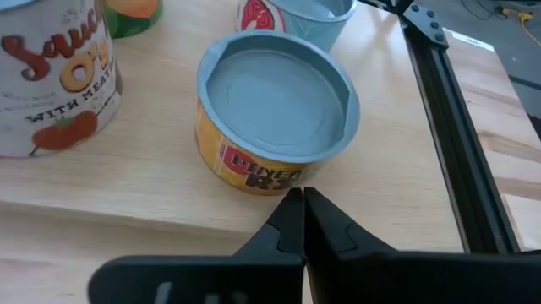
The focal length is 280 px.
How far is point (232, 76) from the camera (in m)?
0.11
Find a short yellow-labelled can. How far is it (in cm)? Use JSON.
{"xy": [275, 114], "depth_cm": 10.8}
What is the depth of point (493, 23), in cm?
242.2
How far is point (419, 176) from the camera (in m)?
0.16
